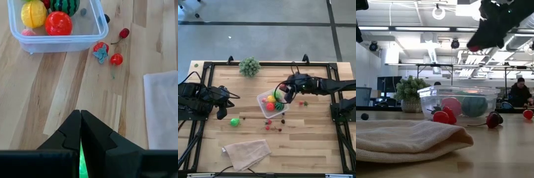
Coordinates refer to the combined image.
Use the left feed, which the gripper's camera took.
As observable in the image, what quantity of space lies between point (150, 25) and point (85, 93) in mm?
275

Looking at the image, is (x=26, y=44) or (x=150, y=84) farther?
(x=150, y=84)

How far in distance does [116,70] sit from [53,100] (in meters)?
0.152

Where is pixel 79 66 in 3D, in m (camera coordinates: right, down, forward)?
(-0.019, -0.046, 0.323)

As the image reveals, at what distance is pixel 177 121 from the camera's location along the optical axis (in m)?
0.347

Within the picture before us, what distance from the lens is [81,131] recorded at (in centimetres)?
8.6

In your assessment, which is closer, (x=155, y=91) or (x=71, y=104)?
(x=71, y=104)

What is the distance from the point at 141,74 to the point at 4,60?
0.284 meters

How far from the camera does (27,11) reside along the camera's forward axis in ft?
0.956

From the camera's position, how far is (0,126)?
0.770 feet

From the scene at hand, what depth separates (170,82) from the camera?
0.381m

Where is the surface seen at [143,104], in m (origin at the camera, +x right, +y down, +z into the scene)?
(0.109, 0.031, 0.341)

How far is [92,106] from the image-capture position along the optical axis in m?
0.300

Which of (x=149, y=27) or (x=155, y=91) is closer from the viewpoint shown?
(x=155, y=91)

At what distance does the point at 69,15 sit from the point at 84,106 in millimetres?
193

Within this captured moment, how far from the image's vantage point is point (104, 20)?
29.4 centimetres

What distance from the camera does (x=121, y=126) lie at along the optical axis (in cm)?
30.7

